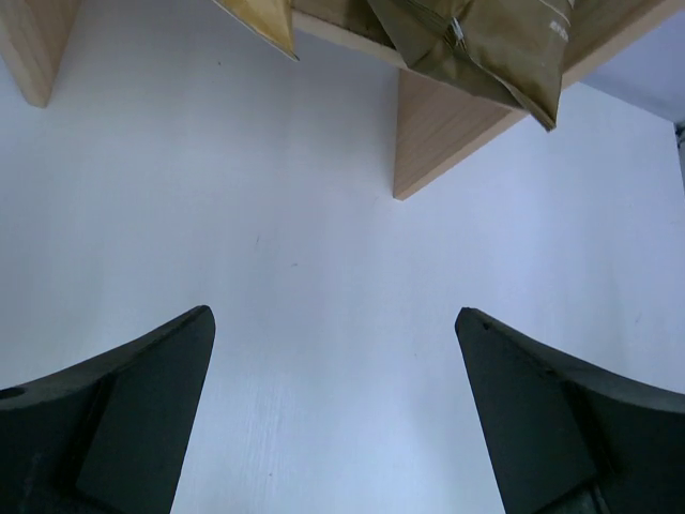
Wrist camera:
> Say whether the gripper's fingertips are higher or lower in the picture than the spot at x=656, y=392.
Higher.
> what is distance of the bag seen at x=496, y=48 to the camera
25.7 cm.
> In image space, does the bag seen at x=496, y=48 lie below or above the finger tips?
Above.
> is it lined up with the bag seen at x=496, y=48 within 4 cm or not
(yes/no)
No.
